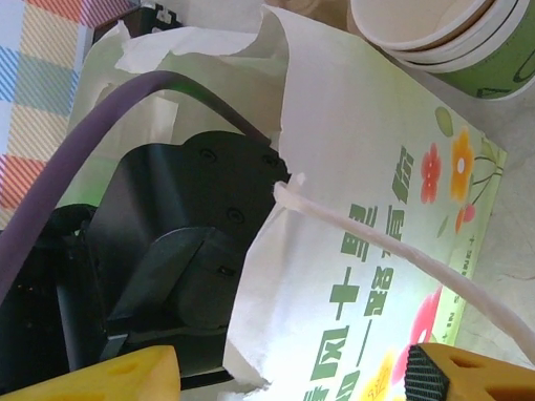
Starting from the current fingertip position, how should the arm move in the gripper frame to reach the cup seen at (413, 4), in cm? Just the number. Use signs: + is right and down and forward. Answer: (8.1, -7.5, 23.4)
